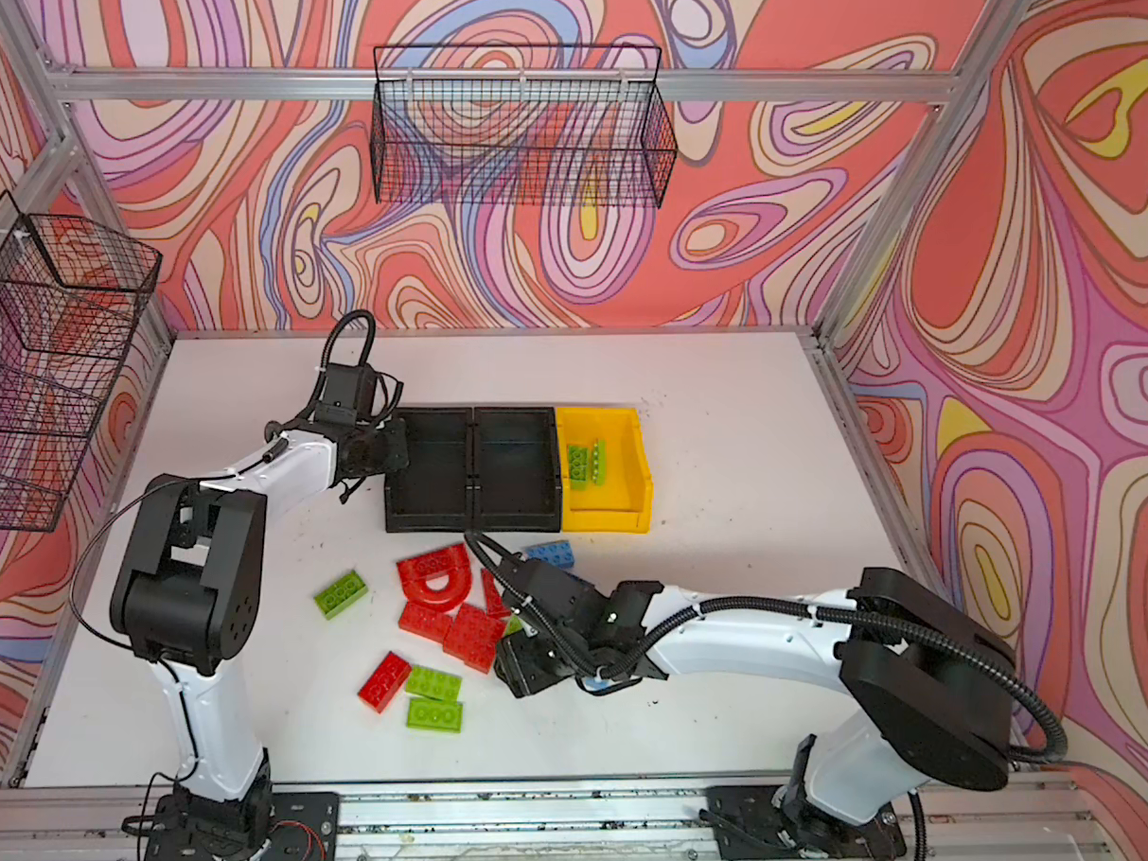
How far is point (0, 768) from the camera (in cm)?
82.2
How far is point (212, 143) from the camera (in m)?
1.010
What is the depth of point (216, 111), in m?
0.971
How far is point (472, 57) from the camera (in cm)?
92.7
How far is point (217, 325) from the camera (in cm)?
127.1
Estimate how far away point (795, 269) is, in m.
1.196
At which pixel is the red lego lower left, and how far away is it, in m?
(392, 671), 0.840 m
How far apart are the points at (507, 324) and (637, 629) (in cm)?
75.5
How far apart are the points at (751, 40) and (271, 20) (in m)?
0.626
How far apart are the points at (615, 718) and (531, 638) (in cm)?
16.5
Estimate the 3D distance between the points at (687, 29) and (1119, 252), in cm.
54.4
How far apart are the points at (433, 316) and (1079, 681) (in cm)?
100.5
